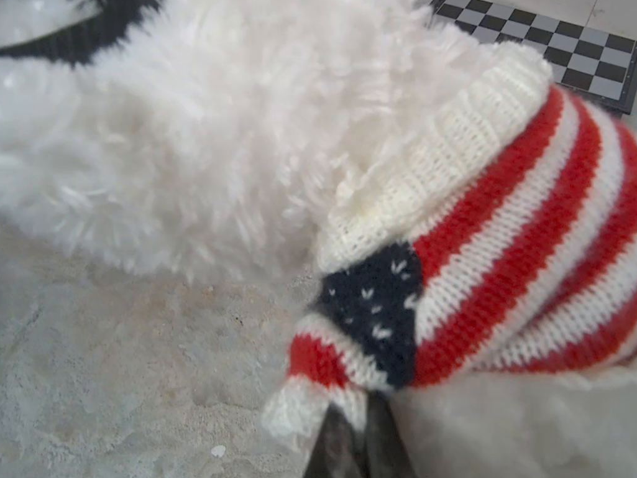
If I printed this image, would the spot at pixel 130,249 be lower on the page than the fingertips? no
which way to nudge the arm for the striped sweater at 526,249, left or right right
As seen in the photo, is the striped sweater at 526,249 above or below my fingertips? above
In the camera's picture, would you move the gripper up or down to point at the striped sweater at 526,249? up
